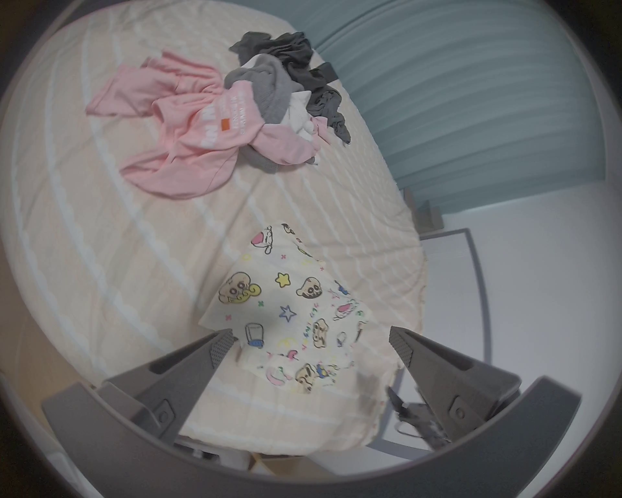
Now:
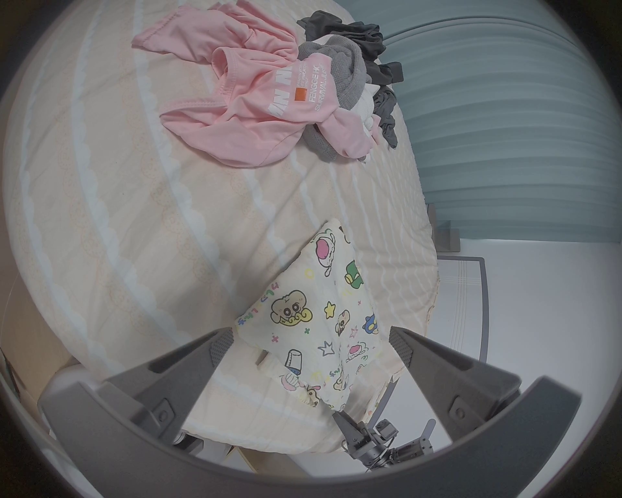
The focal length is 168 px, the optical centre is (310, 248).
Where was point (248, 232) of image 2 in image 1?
[205, 249]
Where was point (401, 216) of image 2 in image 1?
[369, 206]
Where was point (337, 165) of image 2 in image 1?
[283, 174]
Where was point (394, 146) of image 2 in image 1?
[348, 141]
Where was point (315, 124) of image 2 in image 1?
[248, 145]
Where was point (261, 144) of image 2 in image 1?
[203, 174]
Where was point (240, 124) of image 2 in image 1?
[182, 162]
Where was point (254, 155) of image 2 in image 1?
[199, 185]
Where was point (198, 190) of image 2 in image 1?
[159, 223]
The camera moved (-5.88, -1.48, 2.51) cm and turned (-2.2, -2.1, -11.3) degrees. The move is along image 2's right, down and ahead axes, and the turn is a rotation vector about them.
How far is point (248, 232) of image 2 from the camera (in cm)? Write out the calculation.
Same point in image 1: (205, 249)
Lens distortion: too large to triangulate
Estimated depth: about 17.9 cm
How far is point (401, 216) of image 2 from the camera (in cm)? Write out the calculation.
Same point in image 1: (369, 206)
Lens distortion: too large to triangulate
Estimated depth: about 56.6 cm
